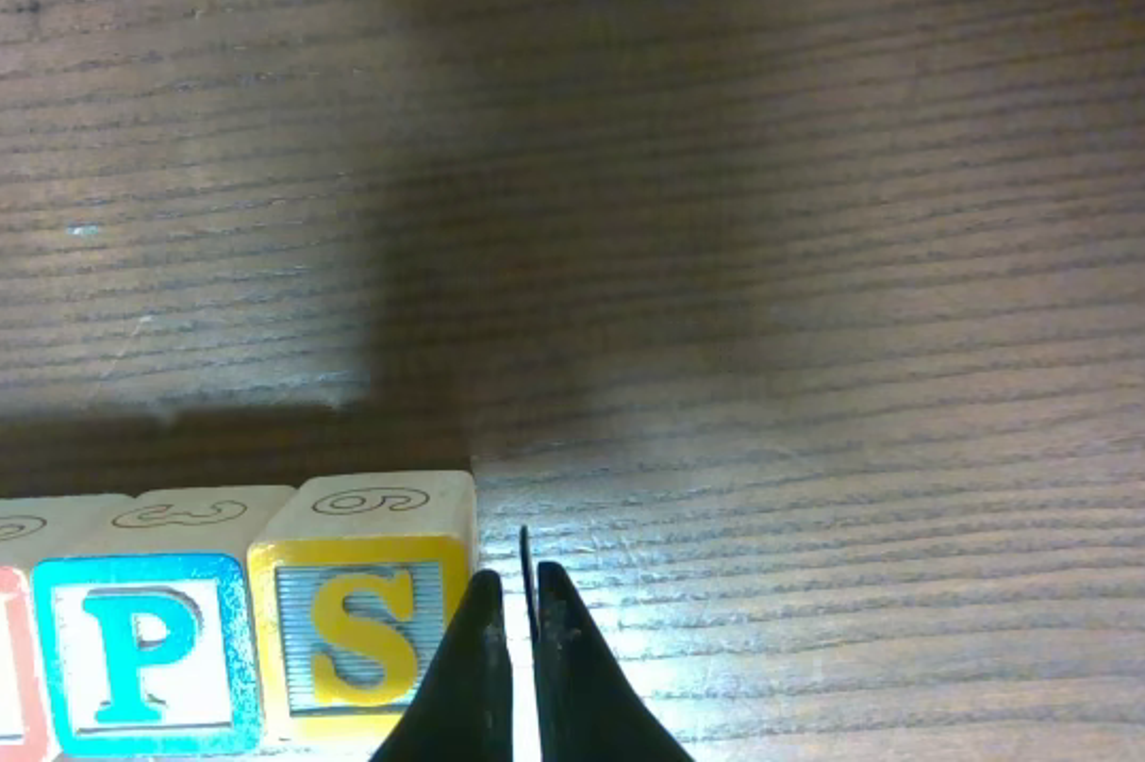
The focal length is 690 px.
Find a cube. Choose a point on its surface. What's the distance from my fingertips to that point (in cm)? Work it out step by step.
Where the fingertips would meet: at (498, 630), depth ~ 9.5 cm
Cube: at (139, 601), depth ~ 9.4 cm
Ahead = object depth - fingertip depth = 9.4 - 9.5 = -0.1 cm
Right of the fingertips ~ -4.9 cm
Down from the fingertips ~ -0.4 cm
Straight-line distance = sqrt(ahead**2 + right**2 + down**2) = sqrt((-0.1)**2 + (-4.9)**2 + (-0.4)**2) = 4.9 cm
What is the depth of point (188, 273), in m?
0.117
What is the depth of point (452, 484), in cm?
11.5
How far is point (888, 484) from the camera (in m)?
0.124
